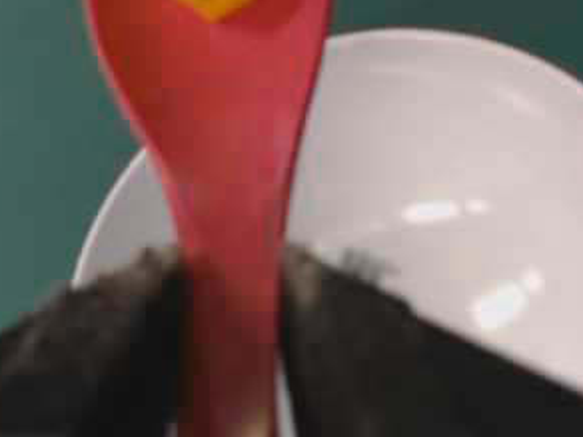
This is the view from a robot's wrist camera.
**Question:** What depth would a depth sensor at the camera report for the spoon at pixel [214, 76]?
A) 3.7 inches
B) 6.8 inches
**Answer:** B) 6.8 inches

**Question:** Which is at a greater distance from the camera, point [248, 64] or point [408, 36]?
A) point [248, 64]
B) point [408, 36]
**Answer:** B) point [408, 36]

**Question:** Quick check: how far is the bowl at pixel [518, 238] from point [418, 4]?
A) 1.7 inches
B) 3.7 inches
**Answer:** B) 3.7 inches

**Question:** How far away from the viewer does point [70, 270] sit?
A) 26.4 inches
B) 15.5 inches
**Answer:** B) 15.5 inches

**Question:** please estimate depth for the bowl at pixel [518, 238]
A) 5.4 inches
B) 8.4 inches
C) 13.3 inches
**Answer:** C) 13.3 inches

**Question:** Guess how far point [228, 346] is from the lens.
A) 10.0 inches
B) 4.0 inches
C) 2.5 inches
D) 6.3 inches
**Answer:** D) 6.3 inches

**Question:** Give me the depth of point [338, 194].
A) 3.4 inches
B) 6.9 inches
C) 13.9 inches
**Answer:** C) 13.9 inches

